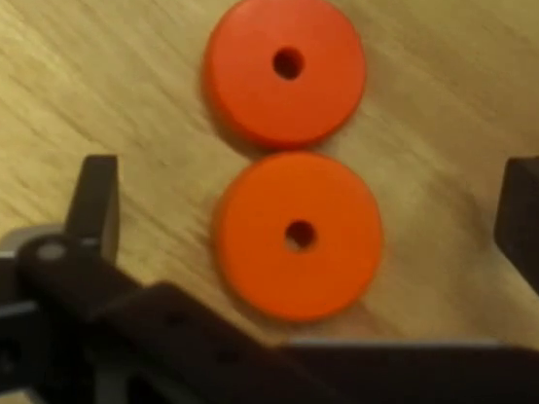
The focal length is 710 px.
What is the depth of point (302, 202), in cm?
15.6
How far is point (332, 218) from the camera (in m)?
0.156
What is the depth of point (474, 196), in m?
0.170
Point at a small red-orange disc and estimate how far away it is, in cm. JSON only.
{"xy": [298, 224], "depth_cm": 15.9}
